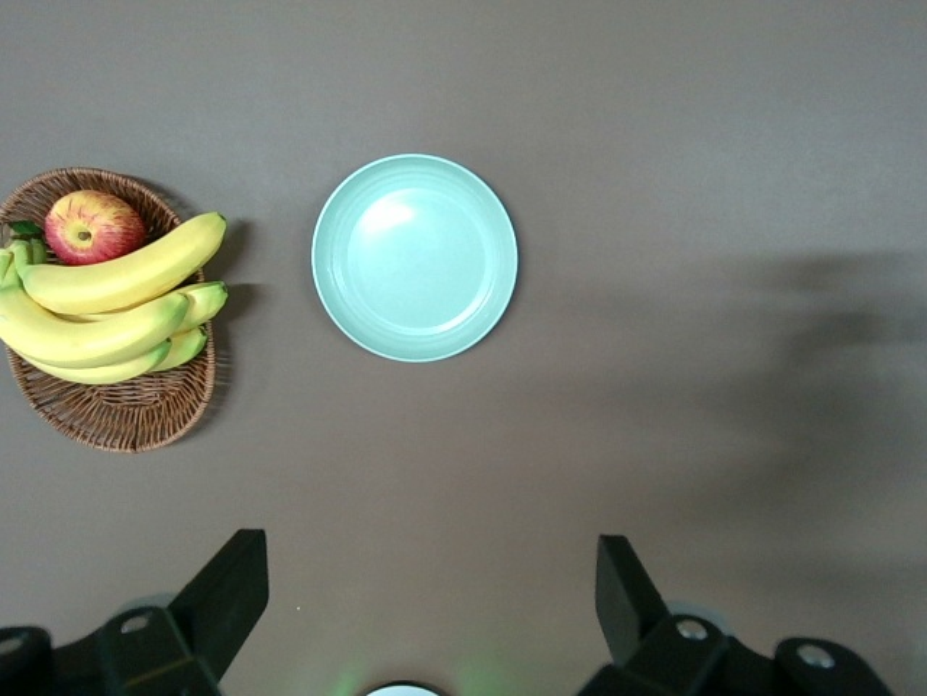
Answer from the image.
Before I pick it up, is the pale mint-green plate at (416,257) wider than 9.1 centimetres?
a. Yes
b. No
a
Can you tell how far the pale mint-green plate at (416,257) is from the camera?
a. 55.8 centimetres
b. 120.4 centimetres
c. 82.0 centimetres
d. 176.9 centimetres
a
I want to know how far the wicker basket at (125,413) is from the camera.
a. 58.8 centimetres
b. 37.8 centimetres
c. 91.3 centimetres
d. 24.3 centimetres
a
